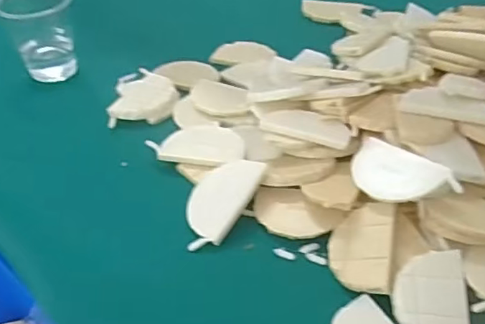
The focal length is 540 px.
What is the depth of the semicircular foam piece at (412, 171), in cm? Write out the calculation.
Endpoints: (358, 150), (462, 192)
Real size ≈ 7.6 cm
Apparent size = √((462 − 358)² + (192 − 150)²) = 112 px
Depth = focal length × real size ÷ apparent size = 540 × 7.6 ÷ 112 = 36.6 cm
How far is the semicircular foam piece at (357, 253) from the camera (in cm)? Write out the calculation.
Endpoints: (367, 202), (367, 293)
Real size ≈ 6.0 cm
Apparent size = 293 − 202 = 91 px
Depth = focal length × real size ÷ apparent size = 540 × 6.0 ÷ 91 = 35.6 cm
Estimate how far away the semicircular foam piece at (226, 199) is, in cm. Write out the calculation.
Endpoints: (252, 160), (187, 249)
Real size ≈ 8.0 cm
Apparent size = √((252 − 187)² + (249 − 160)²) = 110 px
Depth = focal length × real size ÷ apparent size = 540 × 8.0 ÷ 110 = 39.3 cm
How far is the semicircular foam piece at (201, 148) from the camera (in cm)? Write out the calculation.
Endpoints: (145, 142), (245, 152)
Real size ≈ 8.1 cm
Apparent size = √((245 − 145)² + (152 − 142)²) = 100 px
Depth = focal length × real size ÷ apparent size = 540 × 8.1 ÷ 100 = 43.7 cm
